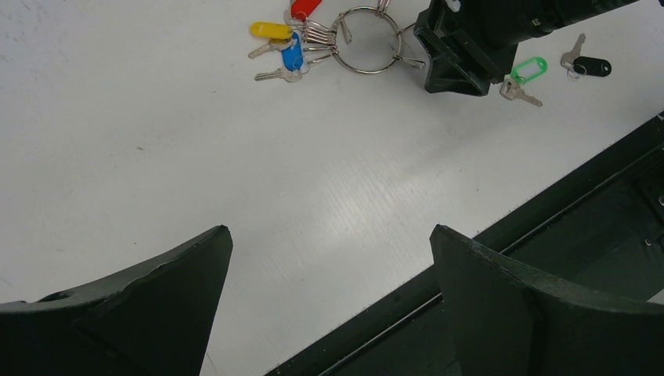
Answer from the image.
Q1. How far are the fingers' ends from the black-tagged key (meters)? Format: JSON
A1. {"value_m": 0.44}

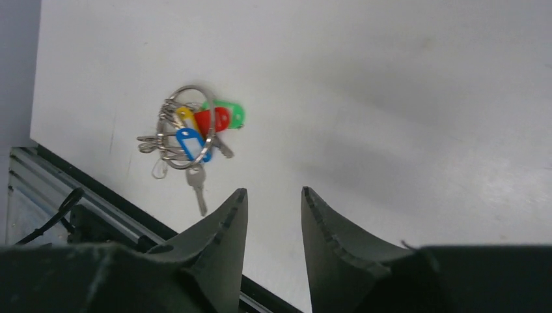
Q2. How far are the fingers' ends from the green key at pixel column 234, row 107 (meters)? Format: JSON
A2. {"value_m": 0.13}

